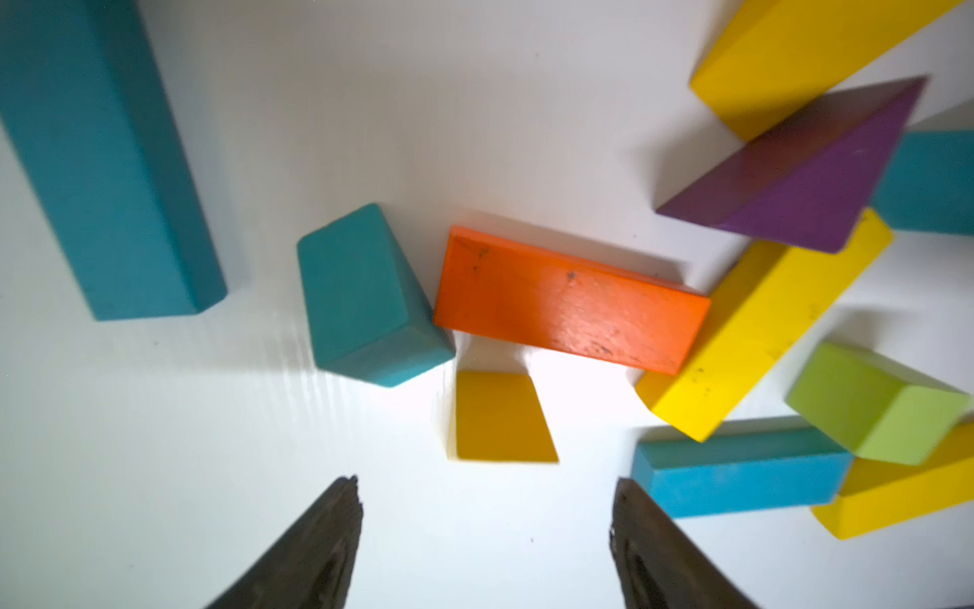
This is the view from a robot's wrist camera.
(1) Do you know how wide the flat orange wooden bar at <571, 301> is? Answer in cm. Round it. Return JSON.
Solution: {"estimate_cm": 3}
(2) distance from camera to the small yellow wooden wedge at <500, 416>? Answer in cm. Round it. Return JSON.
Solution: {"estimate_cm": 11}
(3) Could you estimate how far the teal wooden wedge at <364, 295> is from the camera? Answer in cm. Round it. Return JSON.
Solution: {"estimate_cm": 10}
(4) So which is further, the long yellow wooden bar at <764, 328> or the purple triangular wooden wedge at <802, 174>? Return JSON.
Solution: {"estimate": "long yellow wooden bar"}
